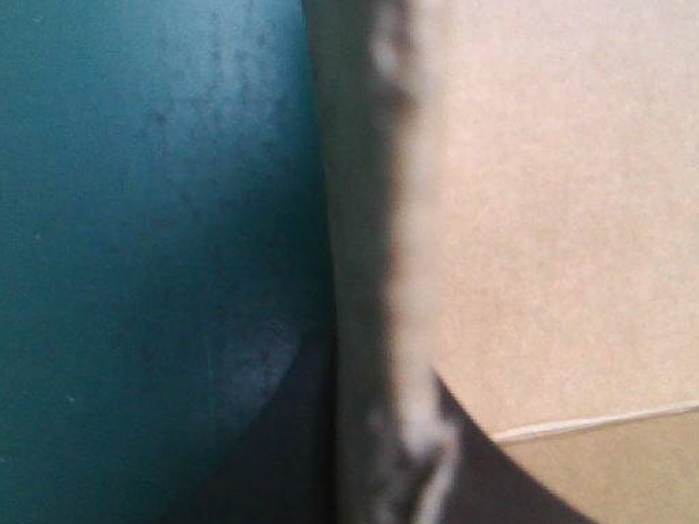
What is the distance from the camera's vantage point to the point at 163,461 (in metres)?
0.237

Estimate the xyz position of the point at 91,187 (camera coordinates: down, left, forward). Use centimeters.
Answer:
(-2.4, 8.4, 22.1)

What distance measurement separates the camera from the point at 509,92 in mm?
214

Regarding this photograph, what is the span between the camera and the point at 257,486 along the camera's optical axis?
74mm

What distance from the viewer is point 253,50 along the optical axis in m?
0.223

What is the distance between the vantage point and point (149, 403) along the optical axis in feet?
0.766

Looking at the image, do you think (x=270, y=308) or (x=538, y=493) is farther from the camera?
(x=270, y=308)

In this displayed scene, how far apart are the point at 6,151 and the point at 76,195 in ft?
0.083

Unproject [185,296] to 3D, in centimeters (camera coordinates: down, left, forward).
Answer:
(1.1, 5.5, 23.0)

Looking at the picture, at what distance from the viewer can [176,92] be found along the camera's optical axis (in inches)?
8.71

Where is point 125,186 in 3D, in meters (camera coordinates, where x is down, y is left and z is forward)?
(-0.025, 0.073, 0.223)

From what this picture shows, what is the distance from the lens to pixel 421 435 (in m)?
0.085

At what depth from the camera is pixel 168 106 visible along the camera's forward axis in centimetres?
22.1

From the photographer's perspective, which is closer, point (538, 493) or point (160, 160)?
point (538, 493)

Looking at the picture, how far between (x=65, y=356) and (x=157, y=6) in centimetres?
11.8

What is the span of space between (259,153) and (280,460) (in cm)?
16.0

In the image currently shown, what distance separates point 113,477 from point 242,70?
0.142m

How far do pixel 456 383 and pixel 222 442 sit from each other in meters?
0.083

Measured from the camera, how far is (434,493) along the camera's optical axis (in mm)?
72

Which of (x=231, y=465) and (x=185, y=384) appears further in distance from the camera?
(x=185, y=384)

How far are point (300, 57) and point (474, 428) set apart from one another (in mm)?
167
